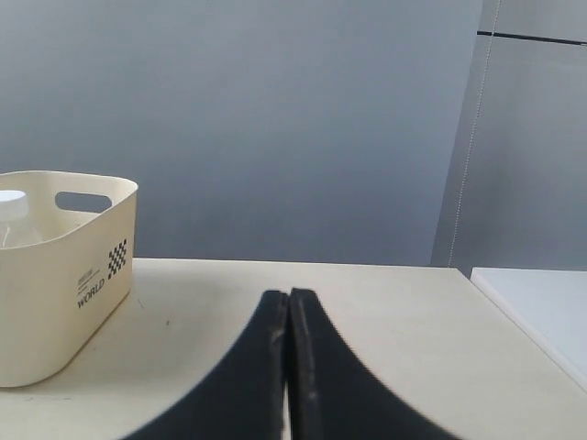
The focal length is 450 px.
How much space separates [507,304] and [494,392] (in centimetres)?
17.6

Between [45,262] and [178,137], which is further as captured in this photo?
[178,137]

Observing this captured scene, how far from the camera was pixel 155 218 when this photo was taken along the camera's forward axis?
93.6 centimetres

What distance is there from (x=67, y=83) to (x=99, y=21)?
0.131m

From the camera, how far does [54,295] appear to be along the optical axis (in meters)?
0.402

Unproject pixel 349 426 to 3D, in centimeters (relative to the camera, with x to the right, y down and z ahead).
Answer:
(0.8, 3.1, 6.2)

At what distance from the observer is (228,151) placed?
895mm

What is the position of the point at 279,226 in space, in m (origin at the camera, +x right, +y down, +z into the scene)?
(-0.027, 0.055, 0.951)

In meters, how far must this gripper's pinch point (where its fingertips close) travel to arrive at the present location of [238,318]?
0.436

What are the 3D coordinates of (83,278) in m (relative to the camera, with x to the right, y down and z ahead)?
(-0.203, 0.075, 0.442)

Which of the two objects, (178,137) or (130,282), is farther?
(178,137)

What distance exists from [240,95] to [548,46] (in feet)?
2.012

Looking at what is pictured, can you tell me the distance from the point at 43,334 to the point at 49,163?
0.586 meters

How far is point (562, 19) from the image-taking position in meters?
0.883

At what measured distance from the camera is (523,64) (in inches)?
35.70

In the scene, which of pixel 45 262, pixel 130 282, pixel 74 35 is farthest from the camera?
pixel 74 35

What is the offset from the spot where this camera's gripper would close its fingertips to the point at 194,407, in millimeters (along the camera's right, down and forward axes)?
(-14, -2, -54)

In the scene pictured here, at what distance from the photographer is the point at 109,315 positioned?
52.8 cm

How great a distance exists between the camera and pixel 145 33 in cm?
82.3

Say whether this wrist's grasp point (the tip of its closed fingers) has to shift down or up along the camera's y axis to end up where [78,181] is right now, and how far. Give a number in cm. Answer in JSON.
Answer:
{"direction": "up", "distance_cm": 5.7}

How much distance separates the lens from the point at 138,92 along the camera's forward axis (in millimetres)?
855

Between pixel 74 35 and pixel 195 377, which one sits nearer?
pixel 195 377

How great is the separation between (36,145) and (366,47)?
659 mm

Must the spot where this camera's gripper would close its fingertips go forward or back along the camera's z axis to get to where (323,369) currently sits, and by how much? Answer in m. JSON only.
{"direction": "back", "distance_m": 0.041}

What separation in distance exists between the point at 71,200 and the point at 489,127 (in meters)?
0.864

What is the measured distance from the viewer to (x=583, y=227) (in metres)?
1.035

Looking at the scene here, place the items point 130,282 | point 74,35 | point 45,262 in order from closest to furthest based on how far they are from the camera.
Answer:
point 45,262 → point 130,282 → point 74,35
